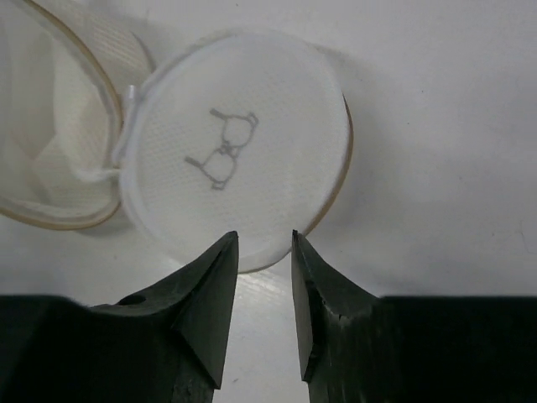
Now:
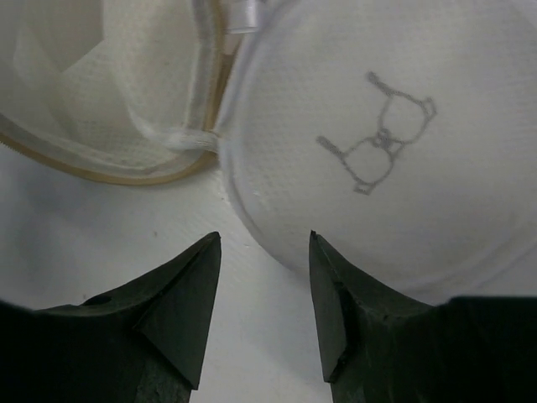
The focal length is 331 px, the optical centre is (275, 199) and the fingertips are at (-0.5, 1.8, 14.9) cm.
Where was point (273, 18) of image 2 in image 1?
[146, 94]
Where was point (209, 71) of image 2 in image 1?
[115, 133]
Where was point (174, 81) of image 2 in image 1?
[95, 141]
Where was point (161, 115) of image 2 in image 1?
[88, 163]
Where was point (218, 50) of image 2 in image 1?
[119, 120]
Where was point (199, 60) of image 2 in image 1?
[108, 126]
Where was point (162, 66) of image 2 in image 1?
[87, 134]
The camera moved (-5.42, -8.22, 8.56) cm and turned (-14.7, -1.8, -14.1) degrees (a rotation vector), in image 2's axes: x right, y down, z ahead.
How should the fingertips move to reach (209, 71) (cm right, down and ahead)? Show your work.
Same point in image 1: (115, 133)
Lens distortion: small
Corrected for the turn = (115, 133) rotated by (14.7, 1.8, 14.1) degrees = (145, -1)
Shift in y = -1 - 71 = -72 px
Pixels from centre = -1 - 199 = -200 px
Depth = (focal length * move down - pixels from centre * move ahead) / shift = (331 * (-8.22) - (-200) * 8.56) / (-72) = (-2720.82 - (-1712)) / (-72) = -1008.82 / (-72) = 14.0 cm
Right of the camera = (x - centre x) * depth / focal length = (209 - 275) * 14.0 / 331 = -2.8 cm
Down from the camera = (y - centre y) * depth / focal length = (71 - 199) * 14.0 / 331 = -5.4 cm
Offset = (right, down, depth) - fingertips = (-2.8, -5.4, 14.0) - (-0.5, 1.8, 14.9) = (-2.3, -7.2, -0.9) cm
If I closed now, would that point be between the fingertips? no
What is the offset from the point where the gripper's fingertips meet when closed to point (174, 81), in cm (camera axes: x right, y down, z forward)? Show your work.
Same point in image 1: (95, 141)
Lens distortion: small
Corrected for the turn = (95, 141) rotated by (14.7, 1.8, 14.1) degrees = (123, 3)
Shift in y = 3 - 81 = -78 px
Pixels from centre = 3 - 199 = -196 px
Depth = (focal length * move down - pixels from centre * move ahead) / shift = (331 * (-8.22) - (-196) * 8.56) / (-78) = (-2720.82 - (-1677.76)) / (-78) = -1043.06 / (-78) = 13.4 cm
Right of the camera = (x - centre x) * depth / focal length = (174 - 275) * 13.4 / 331 = -4.1 cm
Down from the camera = (y - centre y) * depth / focal length = (81 - 199) * 13.4 / 331 = -4.8 cm
Offset = (right, down, depth) - fingertips = (-4.1, -4.8, 13.4) - (-0.5, 1.8, 14.9) = (-3.6, -6.6, -1.5) cm
If I closed now, would that point be between the fingertips? no
